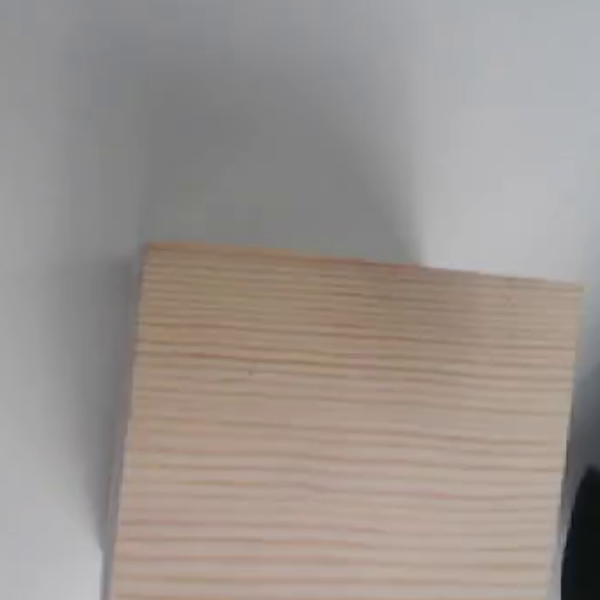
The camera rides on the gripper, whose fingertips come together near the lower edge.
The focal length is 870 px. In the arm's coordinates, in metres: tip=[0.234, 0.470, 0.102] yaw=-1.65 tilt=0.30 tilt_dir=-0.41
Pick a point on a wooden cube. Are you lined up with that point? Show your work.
Wooden cube: at (339, 487)
Going straight down, the gripper lands at: (195, 511)
Offset right in the image ~ 0.025 m
Offset up in the image ~ 0.005 m
Image right, in the arm's axes = (cos(yaw), sin(yaw)) = (cos(-1.65), sin(-1.65)) = (-0.079, -0.997)
Image up, in the arm's axes = (-sin(yaw), cos(yaw)) = (0.997, -0.079)
Move = offset right * image right + offset up * image up = 0.025 * (-0.079, -0.997) + 0.005 * (0.997, -0.079) = (0.003, -0.025) m
Target = tip + move = (0.234, 0.470) + (0.003, -0.025) = (0.237, 0.445) m
Distance to move = sqrt(0.003**2 + (-0.025)**2) = 0.025 m
Lined up (within 0.02 m)? 0.025 >= 0.02, so no
